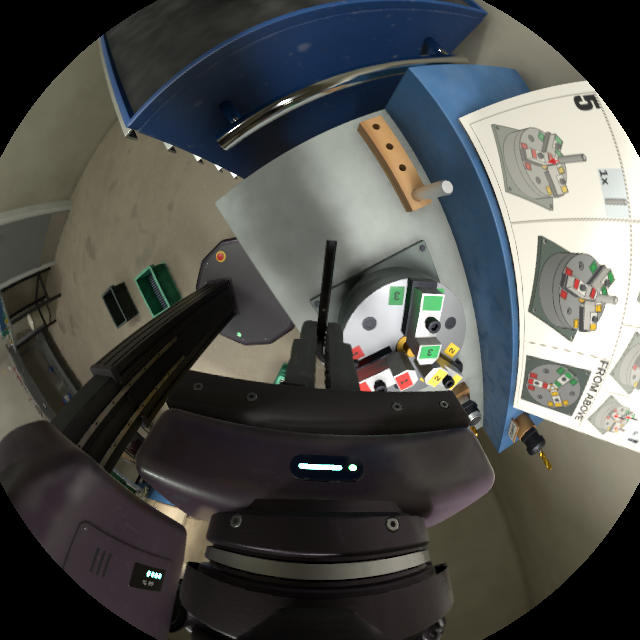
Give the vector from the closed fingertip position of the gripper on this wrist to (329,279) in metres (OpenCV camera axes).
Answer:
(0.005, -0.037, -0.023)

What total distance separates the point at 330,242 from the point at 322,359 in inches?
3.45

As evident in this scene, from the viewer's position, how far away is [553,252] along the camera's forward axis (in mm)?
107

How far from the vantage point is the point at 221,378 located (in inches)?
2.88

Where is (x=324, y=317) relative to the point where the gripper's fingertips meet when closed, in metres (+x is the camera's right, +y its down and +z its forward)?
(0.002, -0.012, -0.012)

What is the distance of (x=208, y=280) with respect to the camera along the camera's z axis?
34.12 inches

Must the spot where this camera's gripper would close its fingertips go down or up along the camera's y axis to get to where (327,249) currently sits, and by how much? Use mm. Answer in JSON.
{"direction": "up", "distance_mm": 55}

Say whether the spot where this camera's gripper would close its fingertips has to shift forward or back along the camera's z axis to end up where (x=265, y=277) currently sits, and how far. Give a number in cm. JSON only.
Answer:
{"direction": "forward", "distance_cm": 11.4}

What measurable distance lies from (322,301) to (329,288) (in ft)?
0.034

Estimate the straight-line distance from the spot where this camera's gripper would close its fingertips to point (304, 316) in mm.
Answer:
139

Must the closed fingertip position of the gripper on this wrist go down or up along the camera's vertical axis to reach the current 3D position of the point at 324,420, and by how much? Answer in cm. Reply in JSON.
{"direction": "down", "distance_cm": 2.1}

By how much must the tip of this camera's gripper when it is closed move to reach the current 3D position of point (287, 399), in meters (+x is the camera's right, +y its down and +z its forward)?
(-0.012, 0.017, -0.095)

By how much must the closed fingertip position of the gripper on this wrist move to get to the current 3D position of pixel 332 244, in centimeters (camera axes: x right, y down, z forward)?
(0.7, -5.7, -3.3)

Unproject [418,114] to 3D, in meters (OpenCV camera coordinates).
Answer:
(0.103, -0.216, 0.136)

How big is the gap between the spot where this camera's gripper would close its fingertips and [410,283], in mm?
103

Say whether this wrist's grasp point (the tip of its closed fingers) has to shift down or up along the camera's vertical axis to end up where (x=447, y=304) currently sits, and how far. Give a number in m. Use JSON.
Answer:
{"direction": "up", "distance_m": 0.027}

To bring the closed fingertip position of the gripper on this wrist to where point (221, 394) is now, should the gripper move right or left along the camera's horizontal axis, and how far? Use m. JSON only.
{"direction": "left", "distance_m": 0.035}

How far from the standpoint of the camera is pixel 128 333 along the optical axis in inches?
51.41

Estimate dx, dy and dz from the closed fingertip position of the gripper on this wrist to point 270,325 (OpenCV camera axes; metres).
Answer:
(-0.223, 0.015, 0.790)
